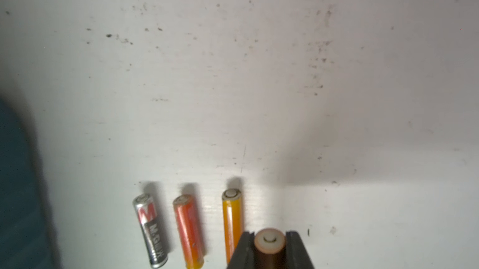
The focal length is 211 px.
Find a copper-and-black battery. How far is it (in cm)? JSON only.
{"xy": [269, 258], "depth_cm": 7.9}
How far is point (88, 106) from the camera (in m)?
0.111
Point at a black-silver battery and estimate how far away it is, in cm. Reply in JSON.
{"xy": [151, 229], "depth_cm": 11.9}
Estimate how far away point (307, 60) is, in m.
0.100
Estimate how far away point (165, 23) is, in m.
0.100
